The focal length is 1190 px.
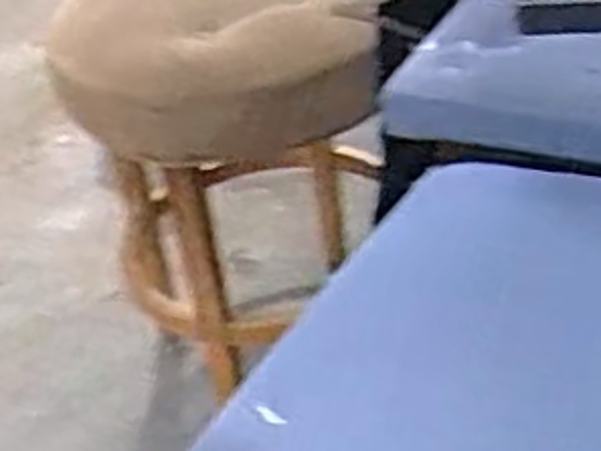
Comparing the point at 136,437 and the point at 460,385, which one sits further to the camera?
the point at 136,437

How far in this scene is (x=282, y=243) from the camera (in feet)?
6.456

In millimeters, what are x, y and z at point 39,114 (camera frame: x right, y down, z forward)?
(-570, -244, 2645)

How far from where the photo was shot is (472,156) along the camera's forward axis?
2.696 ft

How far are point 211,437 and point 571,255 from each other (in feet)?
0.786

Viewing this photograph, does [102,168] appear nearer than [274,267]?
No

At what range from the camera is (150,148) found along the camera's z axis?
1382mm

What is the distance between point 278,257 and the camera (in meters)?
1.978

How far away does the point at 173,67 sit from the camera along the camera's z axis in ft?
4.470

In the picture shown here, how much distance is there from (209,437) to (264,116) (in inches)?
28.88

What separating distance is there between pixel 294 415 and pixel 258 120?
0.730 metres

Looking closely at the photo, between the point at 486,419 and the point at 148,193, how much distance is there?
119.2 centimetres

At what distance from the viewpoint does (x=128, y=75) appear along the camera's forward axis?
137.0 cm

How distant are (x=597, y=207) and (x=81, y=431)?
47.38 inches

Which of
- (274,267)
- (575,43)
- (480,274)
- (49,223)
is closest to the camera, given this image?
(480,274)

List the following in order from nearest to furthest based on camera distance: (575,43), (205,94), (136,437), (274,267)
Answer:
(575,43)
(205,94)
(136,437)
(274,267)

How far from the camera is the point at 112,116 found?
4.526 ft

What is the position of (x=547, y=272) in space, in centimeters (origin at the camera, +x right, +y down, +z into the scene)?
(14.5, 2.7, 69.4)

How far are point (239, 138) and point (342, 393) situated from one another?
73.1 centimetres

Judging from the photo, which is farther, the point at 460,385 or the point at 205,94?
the point at 205,94

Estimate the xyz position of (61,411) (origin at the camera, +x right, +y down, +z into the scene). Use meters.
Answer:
(-0.362, 0.283, 1.835)

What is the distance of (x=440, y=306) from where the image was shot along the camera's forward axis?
2.267 ft

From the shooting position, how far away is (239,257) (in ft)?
6.568
